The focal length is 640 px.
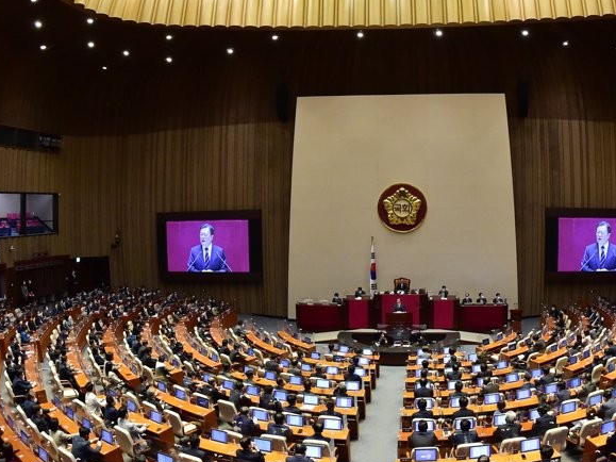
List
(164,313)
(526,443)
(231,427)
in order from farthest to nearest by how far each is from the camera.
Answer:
1. (164,313)
2. (231,427)
3. (526,443)

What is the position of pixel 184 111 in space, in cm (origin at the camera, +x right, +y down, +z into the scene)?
(-571, -565, 3133)

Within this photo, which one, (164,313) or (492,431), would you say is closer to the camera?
(492,431)

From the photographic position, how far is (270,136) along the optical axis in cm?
2987

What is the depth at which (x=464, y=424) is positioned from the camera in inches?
448

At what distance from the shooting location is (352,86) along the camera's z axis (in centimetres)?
2921

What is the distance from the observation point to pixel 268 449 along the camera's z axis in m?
10.9

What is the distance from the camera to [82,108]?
31.6 m

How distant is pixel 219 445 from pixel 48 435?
2840 millimetres

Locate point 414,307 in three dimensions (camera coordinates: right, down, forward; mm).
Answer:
(4358, 3104, 25581)

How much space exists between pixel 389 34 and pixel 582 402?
1976 centimetres

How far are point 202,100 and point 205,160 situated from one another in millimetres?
2826

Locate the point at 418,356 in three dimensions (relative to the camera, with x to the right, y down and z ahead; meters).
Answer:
(3.41, 3.84, 19.22)

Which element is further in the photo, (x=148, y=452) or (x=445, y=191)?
(x=445, y=191)

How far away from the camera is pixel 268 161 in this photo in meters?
29.9

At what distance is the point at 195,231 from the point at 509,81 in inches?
629

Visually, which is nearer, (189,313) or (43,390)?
(43,390)

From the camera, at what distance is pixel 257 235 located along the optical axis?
97.1 feet

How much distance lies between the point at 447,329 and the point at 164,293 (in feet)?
45.3

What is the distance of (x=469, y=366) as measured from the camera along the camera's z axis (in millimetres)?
16930

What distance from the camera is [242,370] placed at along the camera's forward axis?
1842cm

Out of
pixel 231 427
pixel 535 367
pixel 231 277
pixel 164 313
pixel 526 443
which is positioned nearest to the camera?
pixel 526 443

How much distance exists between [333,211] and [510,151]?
8.28 metres
